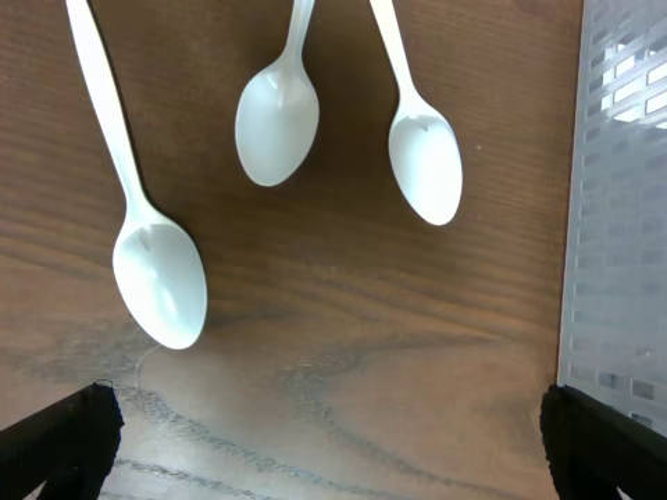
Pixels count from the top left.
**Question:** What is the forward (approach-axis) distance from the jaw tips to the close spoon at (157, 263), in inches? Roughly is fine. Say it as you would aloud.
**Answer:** four inches

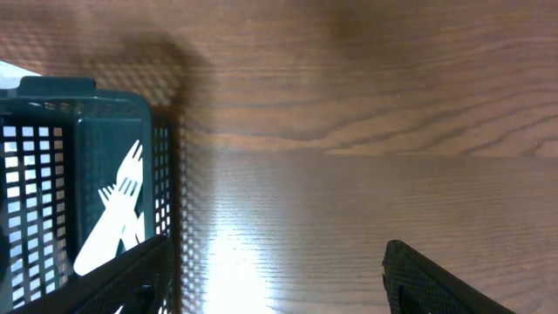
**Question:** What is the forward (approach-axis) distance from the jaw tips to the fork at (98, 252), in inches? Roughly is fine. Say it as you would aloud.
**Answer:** six inches

